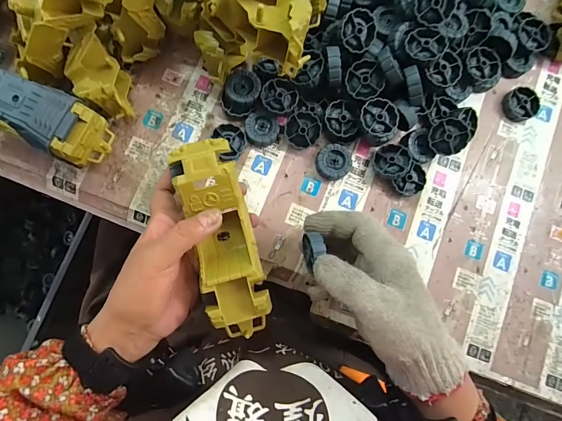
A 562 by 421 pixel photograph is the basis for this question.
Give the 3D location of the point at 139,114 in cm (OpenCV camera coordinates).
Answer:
(-15.9, -10.8, 36.0)

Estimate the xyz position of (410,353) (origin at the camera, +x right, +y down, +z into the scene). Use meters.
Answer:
(0.097, 0.109, 0.255)

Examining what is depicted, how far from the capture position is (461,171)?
39.2 cm

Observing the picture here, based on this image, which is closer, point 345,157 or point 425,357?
point 425,357

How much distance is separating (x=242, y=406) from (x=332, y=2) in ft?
1.314

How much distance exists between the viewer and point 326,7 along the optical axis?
0.357 metres

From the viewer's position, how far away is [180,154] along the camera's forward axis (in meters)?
0.272

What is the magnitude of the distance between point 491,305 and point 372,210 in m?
0.168

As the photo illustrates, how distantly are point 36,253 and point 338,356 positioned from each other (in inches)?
32.60

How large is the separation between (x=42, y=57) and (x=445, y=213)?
0.449 metres

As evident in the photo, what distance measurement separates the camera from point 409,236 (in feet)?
1.237

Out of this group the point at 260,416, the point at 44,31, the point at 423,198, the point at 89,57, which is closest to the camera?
the point at 260,416

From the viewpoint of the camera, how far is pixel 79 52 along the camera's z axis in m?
0.309

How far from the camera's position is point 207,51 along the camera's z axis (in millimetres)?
324

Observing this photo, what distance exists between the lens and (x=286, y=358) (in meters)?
0.308

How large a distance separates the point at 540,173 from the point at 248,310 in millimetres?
376

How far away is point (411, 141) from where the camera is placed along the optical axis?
1.221 ft

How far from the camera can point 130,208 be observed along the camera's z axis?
1.146 ft

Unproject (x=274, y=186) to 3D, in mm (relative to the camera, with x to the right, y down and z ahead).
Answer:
(-8, -27, 364)

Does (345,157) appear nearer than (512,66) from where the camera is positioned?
Yes

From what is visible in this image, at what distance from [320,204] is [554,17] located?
377 millimetres

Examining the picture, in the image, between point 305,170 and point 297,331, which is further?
point 297,331

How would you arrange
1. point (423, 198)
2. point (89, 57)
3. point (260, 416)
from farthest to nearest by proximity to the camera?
point (423, 198) > point (89, 57) > point (260, 416)
